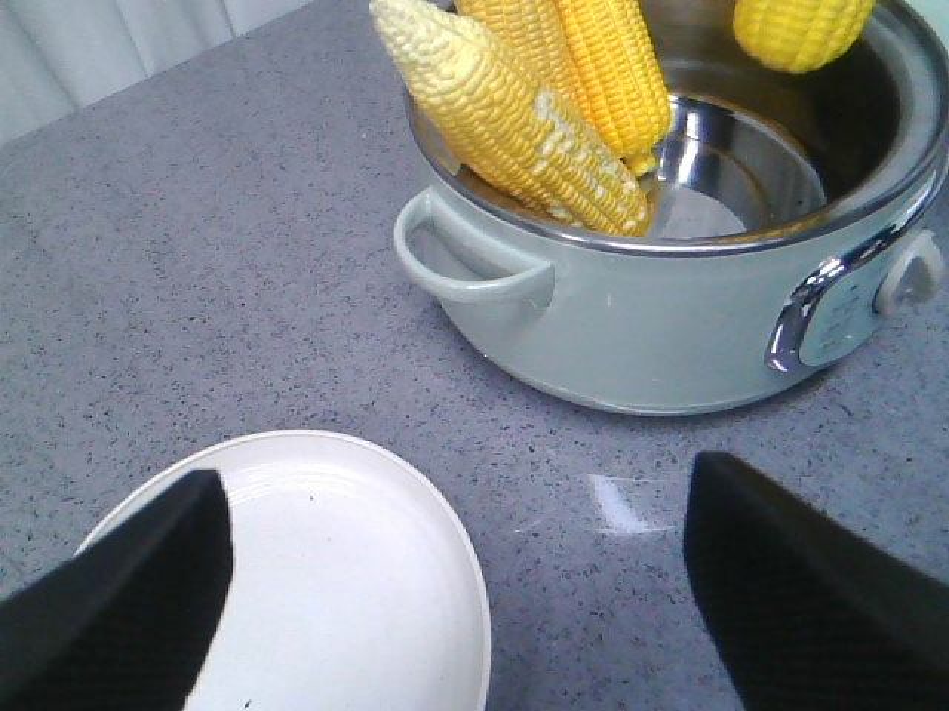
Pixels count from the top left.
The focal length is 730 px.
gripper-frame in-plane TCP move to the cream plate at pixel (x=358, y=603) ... 41 millimetres to the left; 162 millimetres down
